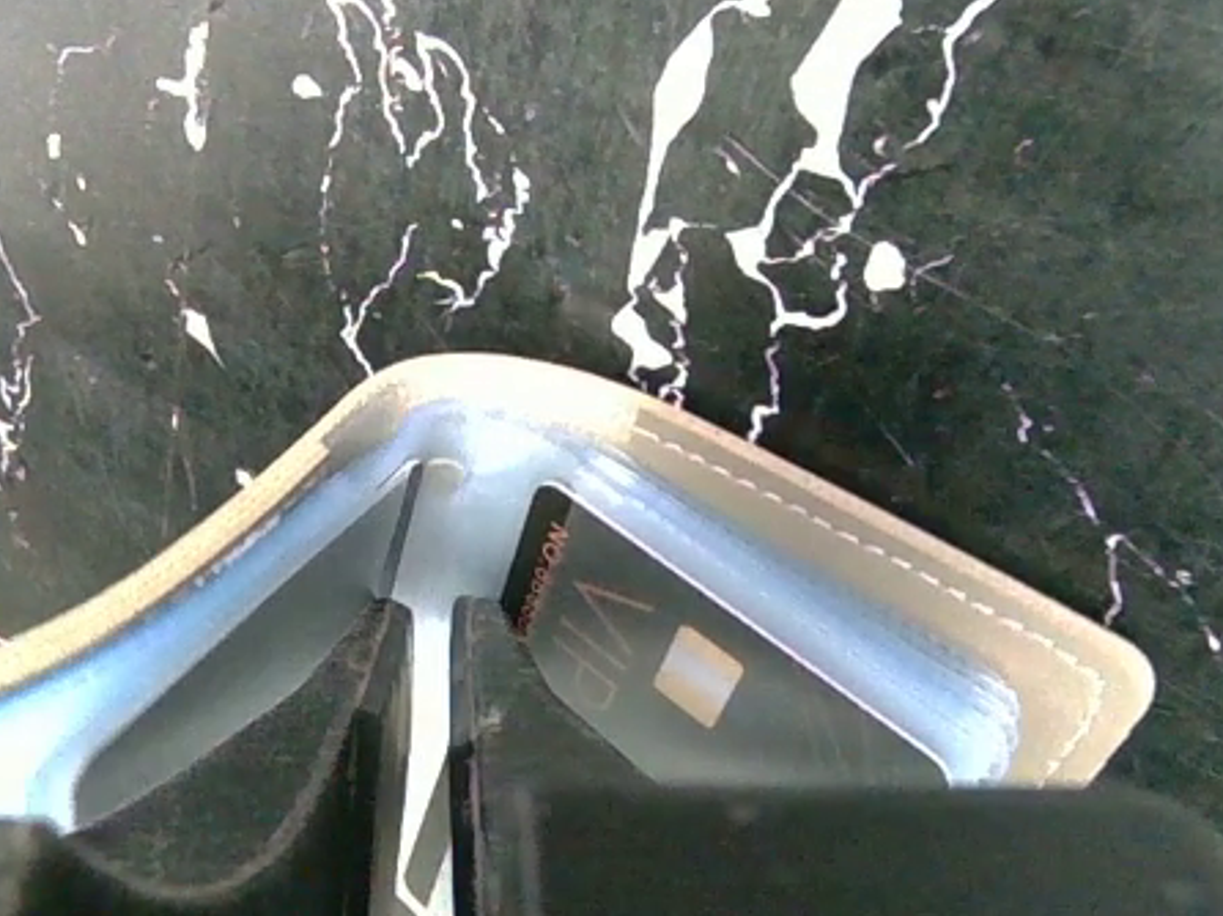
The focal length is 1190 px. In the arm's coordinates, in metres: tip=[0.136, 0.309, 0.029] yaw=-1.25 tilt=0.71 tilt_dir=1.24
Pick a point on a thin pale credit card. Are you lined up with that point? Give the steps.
Thin pale credit card: at (645, 632)
Going straight down, the gripper lands at: (447, 607)
Error right in the picture: about 0.027 m
Error up in the picture: about 0.005 m, ignoring height (the point only appears below the landing spot because of the viewpoint)
Picture right, in the arm's axes = (cos(yaw), sin(yaw)) = (cos(-1.25), sin(-1.25)) = (0.315, -0.949)
Picture up, in the arm's axes = (-sin(yaw), cos(yaw)) = (0.949, 0.315)
Move = error right * picture right + error up * picture up = 0.027 * (0.315, -0.949) + 0.005 * (0.949, 0.315) = (0.013, -0.024) m
Goal = tip + move = (0.136, 0.309) + (0.013, -0.024) = (0.149, 0.285) m
Length of the move = sqrt(0.013^2 + (-0.024)^2) = 0.027 m
Lined up (within 0.02 m)? 0.027 >= 0.02, so no
